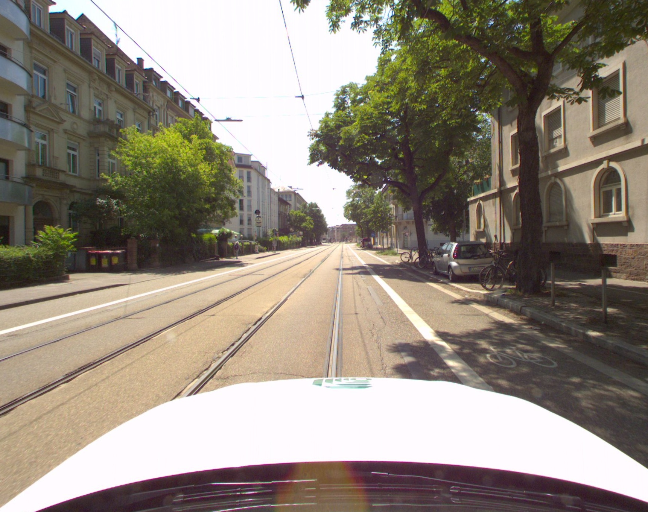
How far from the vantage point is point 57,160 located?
2246 centimetres

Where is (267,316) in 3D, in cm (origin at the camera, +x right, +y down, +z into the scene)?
(-109, 117, 723)

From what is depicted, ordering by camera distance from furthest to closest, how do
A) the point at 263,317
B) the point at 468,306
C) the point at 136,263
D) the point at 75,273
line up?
1. the point at 136,263
2. the point at 75,273
3. the point at 468,306
4. the point at 263,317

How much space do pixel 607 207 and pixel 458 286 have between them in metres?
6.19

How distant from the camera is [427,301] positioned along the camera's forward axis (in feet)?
28.7

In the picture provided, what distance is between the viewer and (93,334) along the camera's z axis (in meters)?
6.15

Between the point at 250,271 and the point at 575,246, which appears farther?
the point at 250,271

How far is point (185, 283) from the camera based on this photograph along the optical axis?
13.6m

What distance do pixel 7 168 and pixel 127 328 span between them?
62.5 feet

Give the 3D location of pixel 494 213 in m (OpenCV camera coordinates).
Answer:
(9.95, -2.45, 20.80)

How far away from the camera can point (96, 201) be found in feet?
70.3

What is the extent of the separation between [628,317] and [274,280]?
10.3 m

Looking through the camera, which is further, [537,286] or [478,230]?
[478,230]

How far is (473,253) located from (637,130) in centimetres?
593

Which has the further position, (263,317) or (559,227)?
(559,227)

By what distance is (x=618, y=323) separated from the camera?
231 inches

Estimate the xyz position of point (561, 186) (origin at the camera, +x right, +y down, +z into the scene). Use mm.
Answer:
(9691, -2785, 14382)

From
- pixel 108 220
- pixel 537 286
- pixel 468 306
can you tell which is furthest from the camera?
pixel 108 220

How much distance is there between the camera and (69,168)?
2379 cm

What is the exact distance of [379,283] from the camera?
40.4ft

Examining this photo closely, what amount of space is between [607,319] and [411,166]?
16194 millimetres

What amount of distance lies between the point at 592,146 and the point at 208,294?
13717 mm

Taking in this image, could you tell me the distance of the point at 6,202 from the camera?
19.1m
